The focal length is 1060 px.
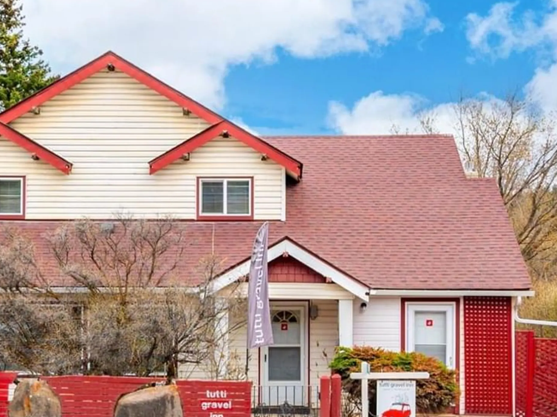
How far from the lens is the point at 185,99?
2464 centimetres

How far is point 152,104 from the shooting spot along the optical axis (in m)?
24.9

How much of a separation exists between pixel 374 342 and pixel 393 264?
1.77 m

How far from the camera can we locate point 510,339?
886 inches

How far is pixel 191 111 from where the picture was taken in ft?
81.2

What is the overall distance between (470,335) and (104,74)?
1021 cm

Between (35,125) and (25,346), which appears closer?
(25,346)

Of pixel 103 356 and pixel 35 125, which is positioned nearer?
pixel 103 356

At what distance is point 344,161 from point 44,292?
37.4 ft

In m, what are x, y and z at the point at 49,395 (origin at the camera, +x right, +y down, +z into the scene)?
(-3.66, 2.98, 16.75)

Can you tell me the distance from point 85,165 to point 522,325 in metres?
15.4

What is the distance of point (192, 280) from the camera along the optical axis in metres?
21.5

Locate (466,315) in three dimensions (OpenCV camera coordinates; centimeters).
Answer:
(393, 225, 2253)

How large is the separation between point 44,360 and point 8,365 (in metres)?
3.42

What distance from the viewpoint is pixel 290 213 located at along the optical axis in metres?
25.5

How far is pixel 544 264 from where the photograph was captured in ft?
139

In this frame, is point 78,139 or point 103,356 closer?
point 103,356

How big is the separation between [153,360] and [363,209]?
897 centimetres

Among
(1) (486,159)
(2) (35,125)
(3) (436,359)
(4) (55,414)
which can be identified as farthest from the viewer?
(1) (486,159)

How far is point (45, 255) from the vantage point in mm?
22820

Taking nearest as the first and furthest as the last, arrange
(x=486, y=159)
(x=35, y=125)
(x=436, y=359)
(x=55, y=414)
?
(x=55, y=414) < (x=436, y=359) < (x=35, y=125) < (x=486, y=159)

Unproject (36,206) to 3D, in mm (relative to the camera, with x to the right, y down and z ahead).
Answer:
(-5639, -52, 24541)

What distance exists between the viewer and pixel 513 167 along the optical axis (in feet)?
142
